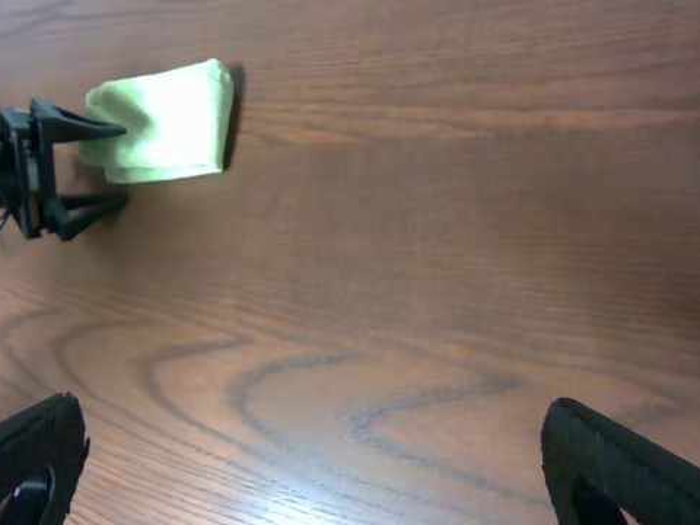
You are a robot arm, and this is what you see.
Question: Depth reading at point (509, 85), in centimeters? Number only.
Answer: 37.5

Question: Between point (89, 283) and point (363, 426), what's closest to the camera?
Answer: point (363, 426)

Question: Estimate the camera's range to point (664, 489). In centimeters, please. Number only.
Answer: 6.7

